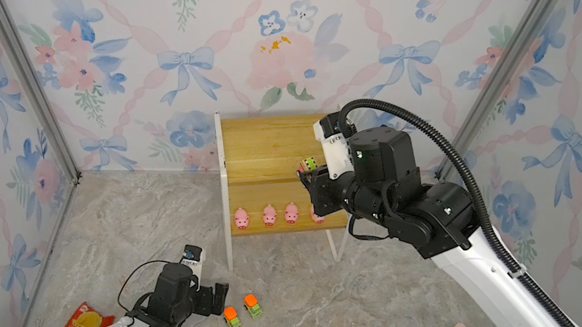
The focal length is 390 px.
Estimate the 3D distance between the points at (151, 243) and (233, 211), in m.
0.289
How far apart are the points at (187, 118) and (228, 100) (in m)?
0.130
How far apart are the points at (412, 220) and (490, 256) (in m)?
0.089
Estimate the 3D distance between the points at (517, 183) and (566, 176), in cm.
14.9
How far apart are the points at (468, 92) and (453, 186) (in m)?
0.746
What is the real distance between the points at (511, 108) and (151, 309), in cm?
98.2
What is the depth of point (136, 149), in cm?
119.1
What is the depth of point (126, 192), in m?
1.177
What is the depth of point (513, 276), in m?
0.419
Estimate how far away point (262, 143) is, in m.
0.824
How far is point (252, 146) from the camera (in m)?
0.817
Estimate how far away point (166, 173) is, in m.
1.224
